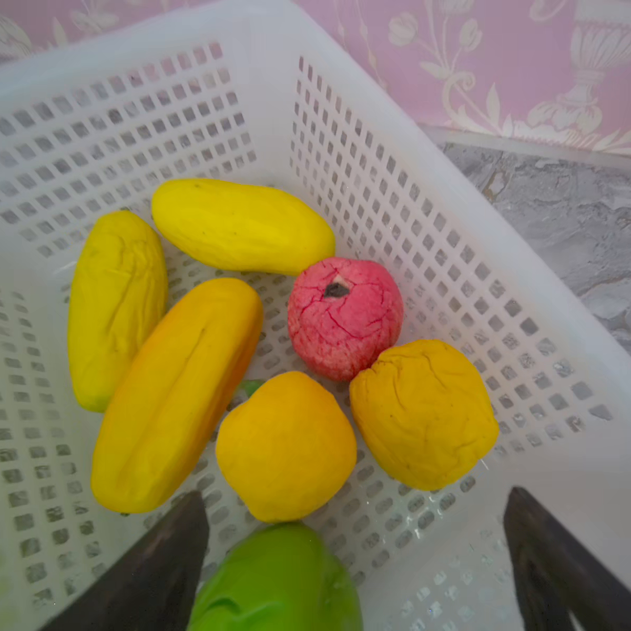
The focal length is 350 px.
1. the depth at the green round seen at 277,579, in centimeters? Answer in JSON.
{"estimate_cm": 13.6}
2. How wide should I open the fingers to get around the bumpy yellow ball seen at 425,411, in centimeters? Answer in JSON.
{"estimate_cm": 6.2}
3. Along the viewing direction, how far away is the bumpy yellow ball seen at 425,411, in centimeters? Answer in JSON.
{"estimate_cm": 15.9}
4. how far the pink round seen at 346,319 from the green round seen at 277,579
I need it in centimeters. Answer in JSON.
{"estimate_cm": 10.6}
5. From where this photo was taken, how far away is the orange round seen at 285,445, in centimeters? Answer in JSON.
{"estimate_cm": 15.9}
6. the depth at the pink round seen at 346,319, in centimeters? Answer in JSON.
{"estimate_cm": 18.2}
